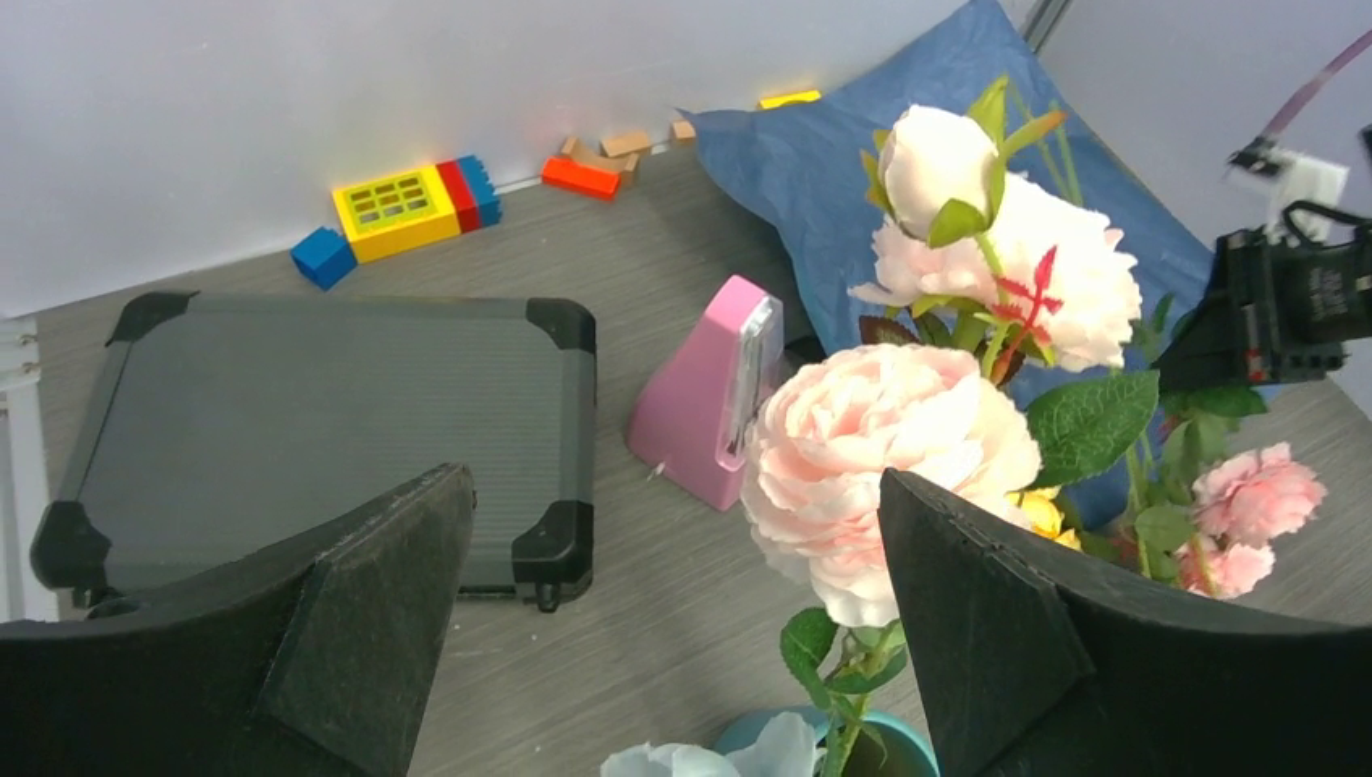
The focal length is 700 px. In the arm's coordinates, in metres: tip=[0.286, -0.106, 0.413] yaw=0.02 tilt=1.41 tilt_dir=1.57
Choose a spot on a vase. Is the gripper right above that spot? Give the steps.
Vase: pixel (906, 745)
Spot straight below the gripper: (629, 703)
Offset right in the picture: about 0.119 m
Offset up in the picture: about -0.040 m
Picture right, in the arm's axes = (cos(yaw), sin(yaw)) = (cos(0.02), sin(0.02)) = (1.000, 0.020)
Picture up, in the arm's axes = (-sin(yaw), cos(yaw)) = (-0.020, 1.000)
Move = offset right * picture right + offset up * picture up = 0.119 * (1.000, 0.020) + (-0.040) * (-0.020, 1.000) = (0.120, -0.038) m
New position = tip + move = (0.286, -0.106) + (0.120, -0.038) = (0.406, -0.144) m
Length of the move = sqrt(0.120^2 + (-0.038)^2) = 0.126 m
Lined up (within 0.02 m)? 0.126 >= 0.02, so no
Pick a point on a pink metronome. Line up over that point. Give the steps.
Pink metronome: pixel (707, 389)
Spot straight below the gripper: (629, 703)
Offset right in the picture: about 0.044 m
Offset up in the picture: about 0.178 m
Picture right, in the arm's axes = (cos(yaw), sin(yaw)) = (cos(0.02), sin(0.02)) = (1.000, 0.020)
Picture up, in the arm's axes = (-sin(yaw), cos(yaw)) = (-0.020, 1.000)
Move = offset right * picture right + offset up * picture up = 0.044 * (1.000, 0.020) + 0.178 * (-0.020, 1.000) = (0.040, 0.179) m
New position = tip + move = (0.286, -0.106) + (0.040, 0.179) = (0.326, 0.073) m
Length of the move = sqrt(0.040^2 + 0.179^2) = 0.183 m
Lined up before moving (within 0.02 m)? 0.183 >= 0.02, so no
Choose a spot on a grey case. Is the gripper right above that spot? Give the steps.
Grey case: pixel (279, 403)
Spot straight below the gripper: (629, 703)
Offset right in the picture: about -0.243 m
Offset up in the picture: about 0.170 m
Picture right, in the arm's axes = (cos(yaw), sin(yaw)) = (cos(0.02), sin(0.02)) = (1.000, 0.020)
Picture up, in the arm's axes = (-sin(yaw), cos(yaw)) = (-0.020, 1.000)
Move = offset right * picture right + offset up * picture up = -0.243 * (1.000, 0.020) + 0.170 * (-0.020, 1.000) = (-0.246, 0.165) m
New position = tip + move = (0.286, -0.106) + (-0.246, 0.165) = (0.040, 0.059) m
Length of the move = sqrt((-0.246)^2 + 0.165^2) = 0.296 m
Lined up (within 0.02 m)? 0.296 >= 0.02, so no
